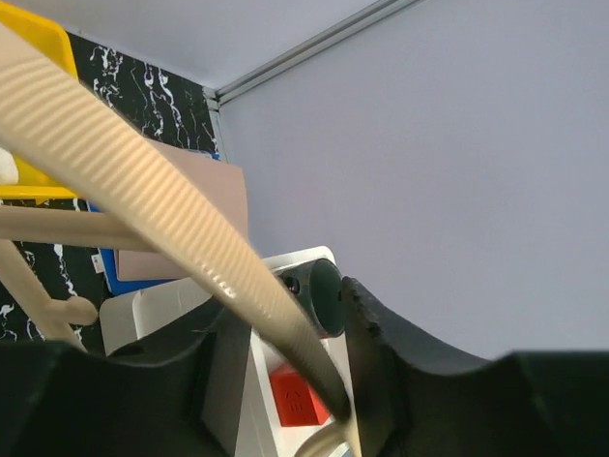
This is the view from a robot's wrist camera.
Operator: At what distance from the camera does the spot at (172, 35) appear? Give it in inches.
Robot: 26.8 inches
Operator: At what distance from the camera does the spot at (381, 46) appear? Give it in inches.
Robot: 30.1 inches
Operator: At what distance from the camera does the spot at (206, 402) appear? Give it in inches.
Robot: 2.7 inches
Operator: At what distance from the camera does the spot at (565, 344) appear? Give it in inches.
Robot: 25.7 inches
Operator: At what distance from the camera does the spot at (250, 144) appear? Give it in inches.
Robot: 36.6 inches
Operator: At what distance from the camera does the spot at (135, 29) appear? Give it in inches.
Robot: 25.3 inches
